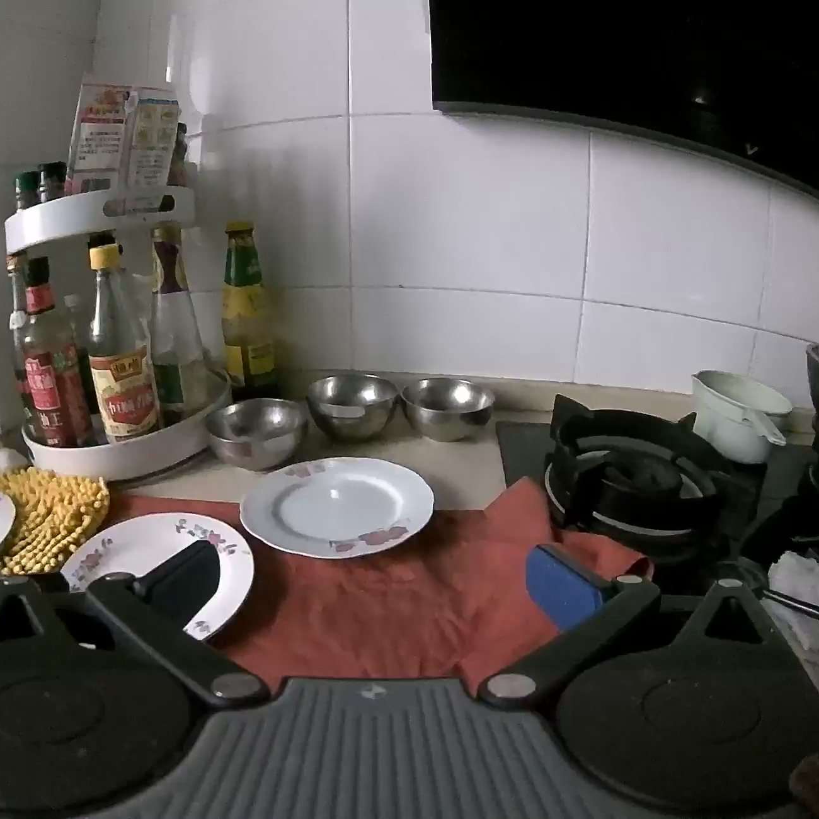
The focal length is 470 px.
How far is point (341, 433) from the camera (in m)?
0.545
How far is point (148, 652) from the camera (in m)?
0.061
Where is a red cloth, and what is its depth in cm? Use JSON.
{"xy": [443, 604], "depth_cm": 32.8}
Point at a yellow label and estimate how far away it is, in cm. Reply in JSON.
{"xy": [247, 300], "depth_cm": 58.3}
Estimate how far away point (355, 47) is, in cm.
48.2
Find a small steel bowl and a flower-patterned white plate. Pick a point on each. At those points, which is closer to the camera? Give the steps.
Small steel bowl: at (468, 407), depth ≈ 58.2 cm
Flower-patterned white plate: at (331, 507), depth ≈ 43.3 cm
Comparison: 43.3 < 58.2
Answer: flower-patterned white plate
